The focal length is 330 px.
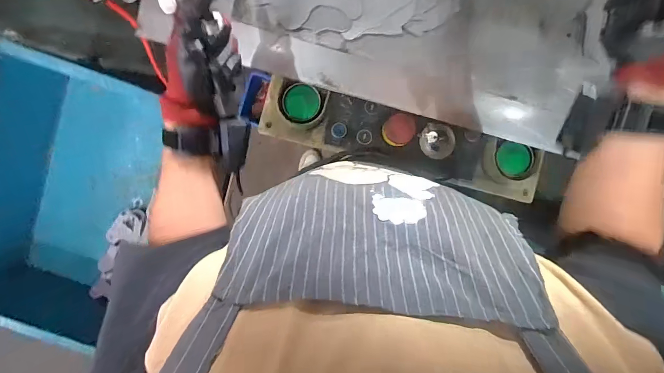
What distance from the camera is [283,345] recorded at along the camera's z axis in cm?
20.6

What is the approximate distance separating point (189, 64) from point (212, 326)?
27.3 centimetres

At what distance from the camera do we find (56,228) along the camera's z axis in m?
1.429

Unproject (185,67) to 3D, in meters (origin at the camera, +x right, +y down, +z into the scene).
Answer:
(-0.157, -0.128, 0.352)

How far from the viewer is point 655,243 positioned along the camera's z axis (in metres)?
0.341

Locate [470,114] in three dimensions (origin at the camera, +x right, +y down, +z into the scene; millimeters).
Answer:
(242, -126, 570)

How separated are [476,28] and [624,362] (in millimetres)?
497

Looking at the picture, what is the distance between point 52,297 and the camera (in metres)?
1.492

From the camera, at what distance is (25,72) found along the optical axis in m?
1.220

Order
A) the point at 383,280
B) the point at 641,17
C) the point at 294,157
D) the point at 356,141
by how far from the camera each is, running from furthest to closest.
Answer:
the point at 294,157
the point at 356,141
the point at 641,17
the point at 383,280

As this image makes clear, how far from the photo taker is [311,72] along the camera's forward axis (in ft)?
1.811

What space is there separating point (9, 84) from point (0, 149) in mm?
247

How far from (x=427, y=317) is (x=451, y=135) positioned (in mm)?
479

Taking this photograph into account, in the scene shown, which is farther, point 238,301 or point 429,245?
point 429,245

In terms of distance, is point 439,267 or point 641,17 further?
point 641,17

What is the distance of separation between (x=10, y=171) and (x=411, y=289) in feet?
5.516

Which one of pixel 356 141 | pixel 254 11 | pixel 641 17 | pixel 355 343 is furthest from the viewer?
pixel 356 141

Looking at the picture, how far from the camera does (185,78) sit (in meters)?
0.358

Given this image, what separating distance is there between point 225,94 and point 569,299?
0.390 metres

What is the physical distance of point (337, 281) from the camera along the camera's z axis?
24.0 centimetres

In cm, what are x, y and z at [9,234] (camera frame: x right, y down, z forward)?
(-131.3, 19.8, 133.1)

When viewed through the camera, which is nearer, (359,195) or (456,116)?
(359,195)

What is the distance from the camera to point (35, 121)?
1301 millimetres
